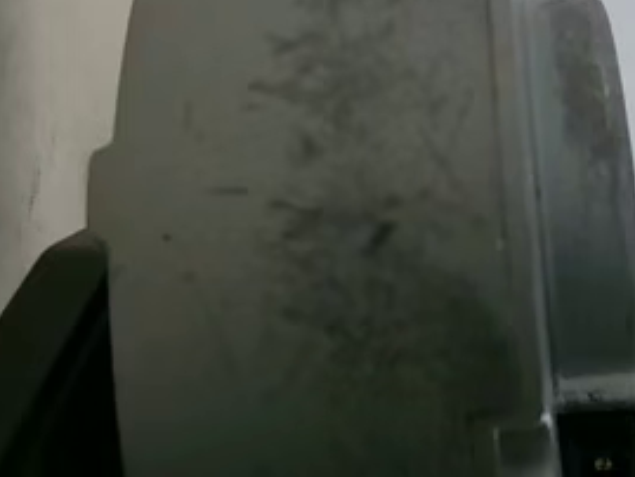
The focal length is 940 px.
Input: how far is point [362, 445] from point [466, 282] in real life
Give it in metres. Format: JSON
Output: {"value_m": 0.013}
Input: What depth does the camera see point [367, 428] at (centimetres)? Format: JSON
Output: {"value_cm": 6.4}
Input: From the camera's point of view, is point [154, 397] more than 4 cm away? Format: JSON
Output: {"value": true}
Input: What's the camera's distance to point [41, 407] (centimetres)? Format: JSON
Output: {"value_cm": 6.7}
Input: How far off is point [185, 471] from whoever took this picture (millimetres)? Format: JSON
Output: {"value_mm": 67}
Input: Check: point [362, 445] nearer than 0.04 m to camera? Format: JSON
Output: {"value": false}
